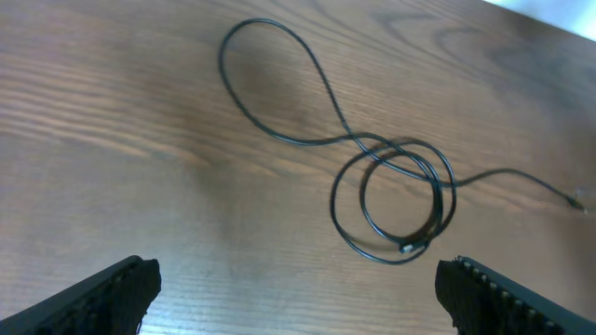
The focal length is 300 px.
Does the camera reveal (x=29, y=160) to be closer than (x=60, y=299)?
No

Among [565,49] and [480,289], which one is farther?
[565,49]

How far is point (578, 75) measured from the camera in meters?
0.538

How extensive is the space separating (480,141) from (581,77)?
11.38 inches

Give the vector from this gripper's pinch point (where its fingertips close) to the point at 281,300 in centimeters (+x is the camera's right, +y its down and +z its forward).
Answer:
(-1.9, 10.5, 22.1)

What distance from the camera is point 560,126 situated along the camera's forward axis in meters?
0.497

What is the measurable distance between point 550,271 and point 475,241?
0.136 meters

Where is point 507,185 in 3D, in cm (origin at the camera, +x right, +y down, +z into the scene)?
(30.3, 2.6, 43.7)

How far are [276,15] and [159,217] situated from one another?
28.1 cm

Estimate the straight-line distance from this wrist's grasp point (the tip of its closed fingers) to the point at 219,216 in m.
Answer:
0.236

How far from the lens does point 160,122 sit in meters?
0.318

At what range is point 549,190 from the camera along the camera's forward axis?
1.508ft

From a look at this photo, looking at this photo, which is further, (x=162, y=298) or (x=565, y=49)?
(x=565, y=49)

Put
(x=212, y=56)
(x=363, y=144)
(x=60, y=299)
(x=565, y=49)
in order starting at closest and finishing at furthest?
1. (x=60, y=299)
2. (x=212, y=56)
3. (x=363, y=144)
4. (x=565, y=49)

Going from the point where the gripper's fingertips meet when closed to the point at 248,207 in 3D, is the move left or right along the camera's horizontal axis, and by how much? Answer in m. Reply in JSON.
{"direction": "left", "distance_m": 0.055}

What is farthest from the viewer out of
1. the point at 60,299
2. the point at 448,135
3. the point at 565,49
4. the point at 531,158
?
the point at 565,49

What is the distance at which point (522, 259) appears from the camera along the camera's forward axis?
16.46 inches

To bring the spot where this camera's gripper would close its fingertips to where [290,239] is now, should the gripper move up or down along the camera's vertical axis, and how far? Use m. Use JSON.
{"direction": "down", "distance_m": 0.045}

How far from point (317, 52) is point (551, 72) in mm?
433

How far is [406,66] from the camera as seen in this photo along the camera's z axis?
1.407ft

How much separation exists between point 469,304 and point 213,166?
0.283 m

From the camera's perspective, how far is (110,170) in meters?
0.295

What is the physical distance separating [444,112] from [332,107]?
6.85 inches

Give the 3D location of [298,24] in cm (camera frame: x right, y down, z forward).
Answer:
(-0.3, -18.6, 39.2)

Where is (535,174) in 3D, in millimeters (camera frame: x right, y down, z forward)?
(358, 10, 457)

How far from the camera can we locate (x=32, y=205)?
0.271 m

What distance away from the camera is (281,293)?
0.318 metres
